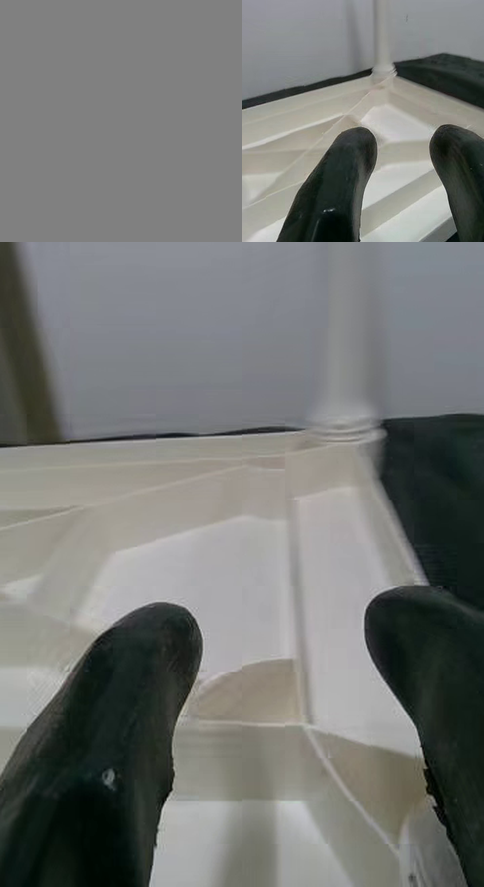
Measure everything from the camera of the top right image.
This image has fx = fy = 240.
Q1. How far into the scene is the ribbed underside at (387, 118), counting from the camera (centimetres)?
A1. 34.5

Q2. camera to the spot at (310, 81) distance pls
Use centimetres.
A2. 53.3

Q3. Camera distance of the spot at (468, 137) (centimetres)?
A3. 7.5

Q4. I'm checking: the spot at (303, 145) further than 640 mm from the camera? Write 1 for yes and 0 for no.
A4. 0

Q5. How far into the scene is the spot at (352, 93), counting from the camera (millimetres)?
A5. 385

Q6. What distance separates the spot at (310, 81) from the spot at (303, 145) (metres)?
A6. 0.258

